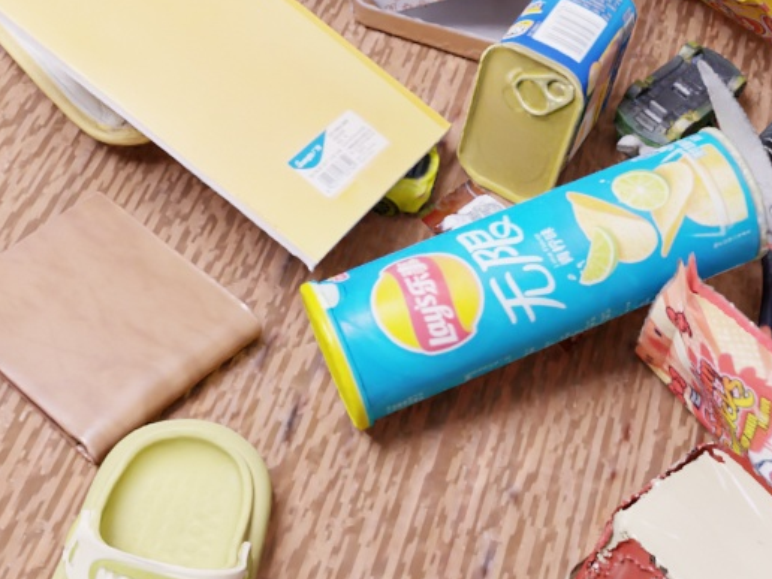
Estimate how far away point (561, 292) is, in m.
0.606
